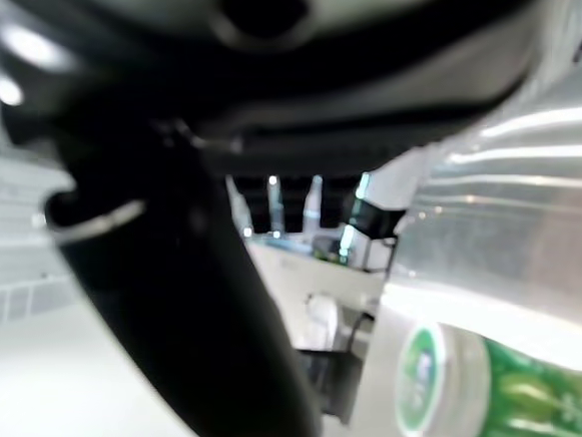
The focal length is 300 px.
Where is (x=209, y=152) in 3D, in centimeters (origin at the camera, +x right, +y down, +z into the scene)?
(-1.7, -1.4, 6.6)

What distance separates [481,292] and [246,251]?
364 mm

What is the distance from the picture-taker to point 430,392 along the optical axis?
4.71 inches

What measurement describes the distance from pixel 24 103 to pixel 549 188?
33.4 centimetres

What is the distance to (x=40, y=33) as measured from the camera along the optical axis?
4.4 cm

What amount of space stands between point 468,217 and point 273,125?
46.9cm

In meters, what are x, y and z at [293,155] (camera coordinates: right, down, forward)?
(0.000, -0.014, 0.068)

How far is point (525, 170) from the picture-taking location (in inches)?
11.99

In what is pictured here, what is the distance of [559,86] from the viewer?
274 mm

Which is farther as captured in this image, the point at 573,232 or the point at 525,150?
the point at 525,150

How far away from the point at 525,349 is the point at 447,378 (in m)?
0.181

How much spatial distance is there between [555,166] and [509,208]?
7.4 centimetres

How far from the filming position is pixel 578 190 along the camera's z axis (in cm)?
21.7

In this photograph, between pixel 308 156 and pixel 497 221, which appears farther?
pixel 497 221

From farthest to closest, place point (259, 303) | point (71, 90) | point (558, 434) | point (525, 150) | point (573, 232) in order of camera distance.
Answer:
point (525, 150)
point (573, 232)
point (558, 434)
point (259, 303)
point (71, 90)

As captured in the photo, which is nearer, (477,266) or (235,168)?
(235,168)

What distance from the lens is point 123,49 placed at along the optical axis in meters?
0.046

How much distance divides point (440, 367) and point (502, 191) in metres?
0.311

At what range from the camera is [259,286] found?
0.073 meters

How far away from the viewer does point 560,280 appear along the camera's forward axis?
0.216 metres

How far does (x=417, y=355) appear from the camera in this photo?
14.1 centimetres

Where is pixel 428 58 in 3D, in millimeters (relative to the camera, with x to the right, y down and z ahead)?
(21, -25, 48)

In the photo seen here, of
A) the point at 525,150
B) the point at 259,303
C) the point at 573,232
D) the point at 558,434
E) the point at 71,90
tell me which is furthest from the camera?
the point at 525,150
